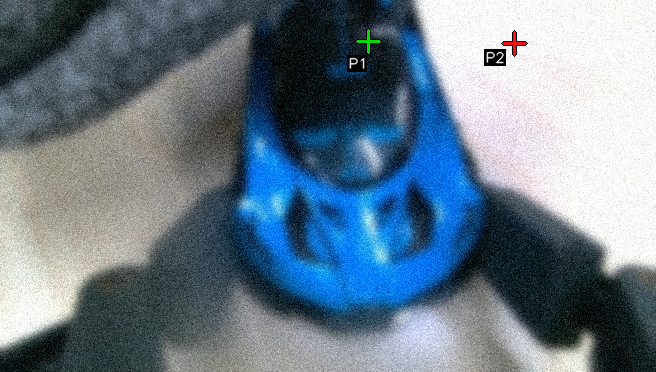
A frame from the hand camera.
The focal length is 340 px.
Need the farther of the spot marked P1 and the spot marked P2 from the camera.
It would be the spot marked P2.
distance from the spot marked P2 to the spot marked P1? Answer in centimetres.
Estimated: 10.1 cm.
